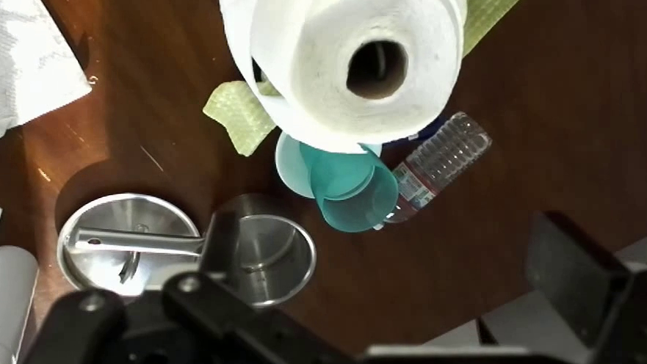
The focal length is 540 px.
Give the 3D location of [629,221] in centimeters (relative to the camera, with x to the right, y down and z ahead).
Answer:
(51.1, 6.7, 94.7)

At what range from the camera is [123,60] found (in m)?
0.595

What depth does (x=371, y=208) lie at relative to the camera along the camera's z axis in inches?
24.20

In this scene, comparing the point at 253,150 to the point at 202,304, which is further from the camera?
the point at 253,150

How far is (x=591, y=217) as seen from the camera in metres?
0.918

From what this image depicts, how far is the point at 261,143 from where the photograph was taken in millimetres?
691

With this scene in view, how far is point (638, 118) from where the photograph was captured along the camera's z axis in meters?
0.831

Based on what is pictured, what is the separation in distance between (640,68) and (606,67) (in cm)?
5.5

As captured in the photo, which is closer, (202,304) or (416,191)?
(202,304)

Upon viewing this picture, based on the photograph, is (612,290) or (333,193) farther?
(333,193)

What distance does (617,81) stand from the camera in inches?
30.94

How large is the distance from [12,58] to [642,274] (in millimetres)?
617

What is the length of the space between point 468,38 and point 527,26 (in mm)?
99

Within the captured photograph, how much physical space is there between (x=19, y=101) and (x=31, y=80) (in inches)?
1.17

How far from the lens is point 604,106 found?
80.3cm

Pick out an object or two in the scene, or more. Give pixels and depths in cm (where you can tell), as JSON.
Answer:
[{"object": "teal cup", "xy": [354, 197], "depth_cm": 62.1}, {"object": "plastic bottle", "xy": [435, 165], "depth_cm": 72.5}, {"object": "lid", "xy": [126, 256]}]

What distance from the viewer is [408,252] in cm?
85.8

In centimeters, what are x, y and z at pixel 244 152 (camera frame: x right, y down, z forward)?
(-9.8, -3.7, 65.6)
